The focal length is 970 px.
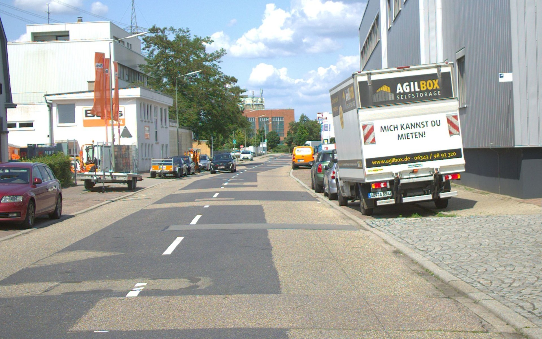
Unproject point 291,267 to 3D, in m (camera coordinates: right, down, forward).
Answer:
(0.28, 1.30, 12.53)

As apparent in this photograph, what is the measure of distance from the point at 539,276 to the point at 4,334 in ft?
20.1

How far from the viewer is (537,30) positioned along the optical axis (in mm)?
22713

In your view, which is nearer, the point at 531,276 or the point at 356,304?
the point at 356,304

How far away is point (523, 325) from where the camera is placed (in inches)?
335

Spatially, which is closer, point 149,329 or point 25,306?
point 149,329

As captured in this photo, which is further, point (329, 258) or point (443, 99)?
point (443, 99)

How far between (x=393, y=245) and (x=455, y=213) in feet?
19.3

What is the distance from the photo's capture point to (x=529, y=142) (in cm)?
2277

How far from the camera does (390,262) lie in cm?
1352

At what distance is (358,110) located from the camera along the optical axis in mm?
22469

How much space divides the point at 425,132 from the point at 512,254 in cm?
810

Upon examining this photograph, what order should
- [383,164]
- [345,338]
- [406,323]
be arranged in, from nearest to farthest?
[345,338], [406,323], [383,164]

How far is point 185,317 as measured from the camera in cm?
889

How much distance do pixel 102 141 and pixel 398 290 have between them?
201ft

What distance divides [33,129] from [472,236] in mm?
58680

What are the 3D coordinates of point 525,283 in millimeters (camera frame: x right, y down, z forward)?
(2823, 1286, 10663)

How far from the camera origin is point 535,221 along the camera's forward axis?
17.7 metres

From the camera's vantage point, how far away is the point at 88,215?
25790mm

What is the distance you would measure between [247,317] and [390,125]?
12.8 metres

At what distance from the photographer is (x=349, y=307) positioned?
9430 millimetres

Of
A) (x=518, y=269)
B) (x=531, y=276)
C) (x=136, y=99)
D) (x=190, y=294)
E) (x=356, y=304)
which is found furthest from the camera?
(x=136, y=99)

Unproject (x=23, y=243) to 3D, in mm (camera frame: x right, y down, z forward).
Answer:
(-4541, 1424, 17873)
